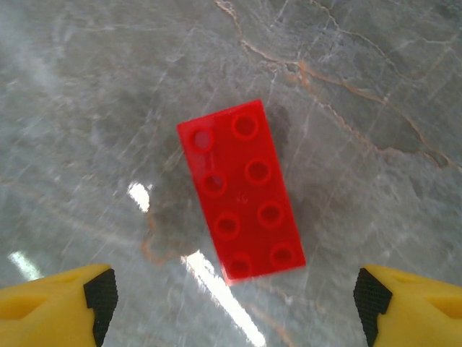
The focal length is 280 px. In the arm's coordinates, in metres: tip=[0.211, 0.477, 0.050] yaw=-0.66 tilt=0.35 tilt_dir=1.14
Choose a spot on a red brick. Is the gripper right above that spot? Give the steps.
Red brick: at (242, 199)
Where the gripper would land: (237, 262)
Error right in the image ≈ 0.002 m
Error up in the image ≈ 0.024 m
Image right, in the arm's axes = (cos(yaw), sin(yaw)) = (cos(-0.66), sin(-0.66)) = (0.790, -0.613)
Image up, in the arm's axes = (-sin(yaw), cos(yaw)) = (0.613, 0.790)
Move = error right × image right + error up × image up = 0.002 × (0.790, -0.613) + 0.024 × (0.613, 0.790) = (0.016, 0.018) m
Target = tip + move = (0.211, 0.477) + (0.016, 0.018) = (0.227, 0.495) m
Length of the move = √(0.016² + 0.018²) = 0.024 m
Lined up (within 0.02 m)? 0.024 ≥ 0.02, so no
